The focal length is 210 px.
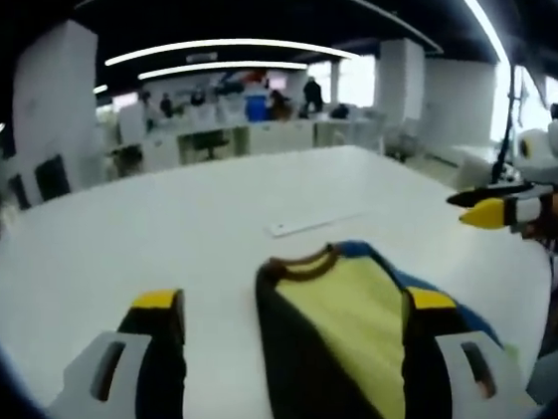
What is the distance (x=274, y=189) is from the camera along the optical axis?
633 millimetres

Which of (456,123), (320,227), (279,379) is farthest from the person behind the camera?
(456,123)

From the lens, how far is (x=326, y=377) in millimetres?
165

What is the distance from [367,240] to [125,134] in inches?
91.80

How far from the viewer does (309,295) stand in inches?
11.59

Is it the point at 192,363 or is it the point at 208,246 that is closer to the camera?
the point at 192,363

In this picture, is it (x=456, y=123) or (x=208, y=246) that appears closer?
(x=208, y=246)

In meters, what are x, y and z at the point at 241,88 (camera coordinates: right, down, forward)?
(-1.152, -3.526, 5.403)

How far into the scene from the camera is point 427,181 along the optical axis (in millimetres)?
694

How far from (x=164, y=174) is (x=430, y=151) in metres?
5.440

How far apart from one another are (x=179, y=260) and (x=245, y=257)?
130mm

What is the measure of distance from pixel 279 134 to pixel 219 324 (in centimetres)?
224.1

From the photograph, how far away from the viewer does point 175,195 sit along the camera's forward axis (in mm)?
606

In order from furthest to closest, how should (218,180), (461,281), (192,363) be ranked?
(218,180) > (461,281) > (192,363)

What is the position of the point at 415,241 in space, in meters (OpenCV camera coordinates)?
(0.300, 0.073, 0.396)

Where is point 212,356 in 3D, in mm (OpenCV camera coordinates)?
(-87, 187, 212)

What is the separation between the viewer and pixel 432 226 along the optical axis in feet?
1.437

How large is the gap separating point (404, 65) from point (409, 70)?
6.04 inches

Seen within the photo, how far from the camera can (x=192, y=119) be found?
193.7 cm

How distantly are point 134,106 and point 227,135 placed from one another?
159.8 centimetres

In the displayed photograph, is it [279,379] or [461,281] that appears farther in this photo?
[461,281]

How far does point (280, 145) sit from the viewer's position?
2336mm

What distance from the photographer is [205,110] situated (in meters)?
1.941
